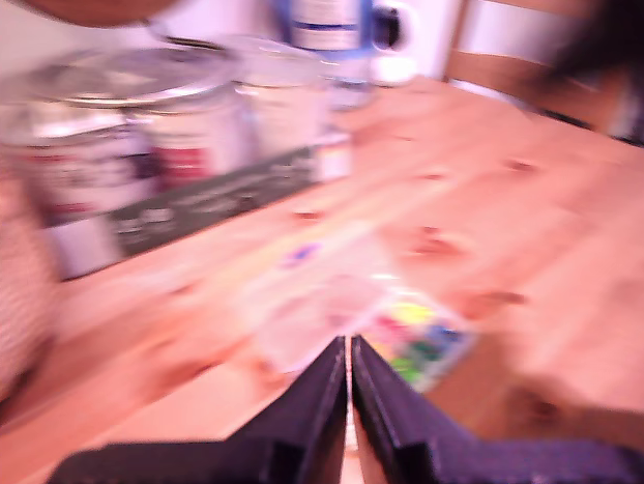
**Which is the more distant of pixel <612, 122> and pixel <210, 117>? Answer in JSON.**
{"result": "pixel <612, 122>"}

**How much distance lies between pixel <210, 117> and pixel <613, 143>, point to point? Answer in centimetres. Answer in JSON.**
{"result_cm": 50.0}

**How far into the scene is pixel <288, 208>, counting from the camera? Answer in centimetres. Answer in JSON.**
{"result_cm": 49.0}

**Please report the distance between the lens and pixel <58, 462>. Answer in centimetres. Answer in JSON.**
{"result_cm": 28.1}

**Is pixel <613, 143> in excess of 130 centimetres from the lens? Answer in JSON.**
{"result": false}

